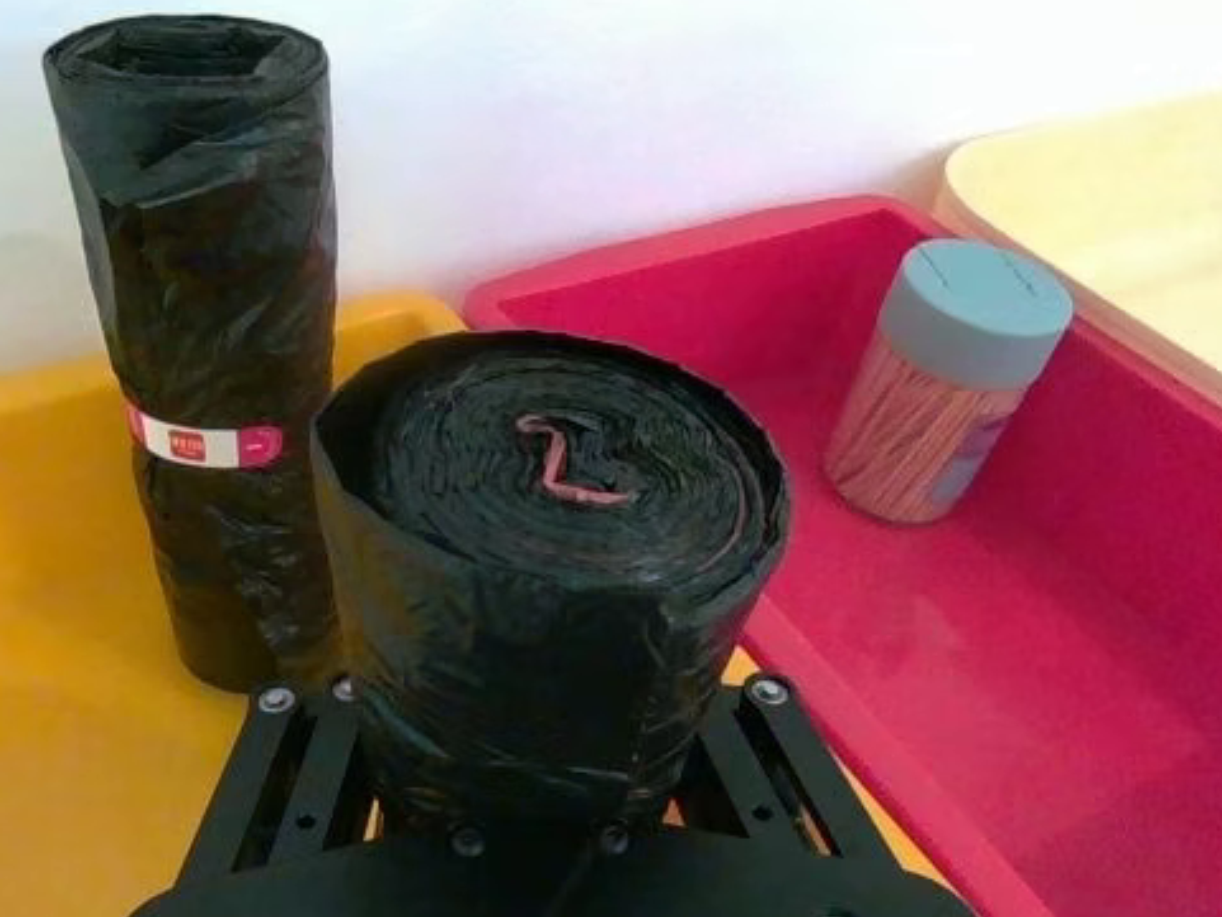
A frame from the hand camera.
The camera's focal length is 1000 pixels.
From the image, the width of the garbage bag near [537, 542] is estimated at 4.6 cm.
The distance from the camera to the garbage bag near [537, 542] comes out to 10.3 cm.
